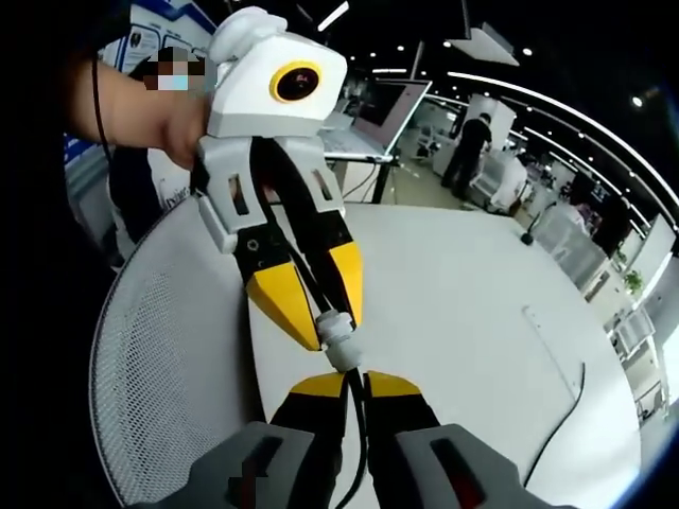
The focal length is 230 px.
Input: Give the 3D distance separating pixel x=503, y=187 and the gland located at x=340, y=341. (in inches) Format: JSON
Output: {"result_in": 117.1}
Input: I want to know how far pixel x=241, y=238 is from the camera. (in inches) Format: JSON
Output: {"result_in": 3.8}
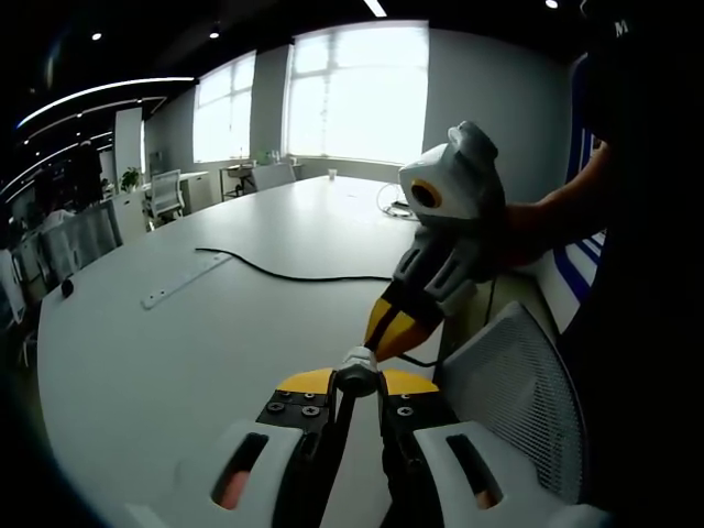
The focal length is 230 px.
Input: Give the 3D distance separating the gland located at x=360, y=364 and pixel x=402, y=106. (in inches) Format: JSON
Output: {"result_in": 106.6}
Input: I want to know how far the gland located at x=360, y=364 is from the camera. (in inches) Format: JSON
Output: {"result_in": 4.4}
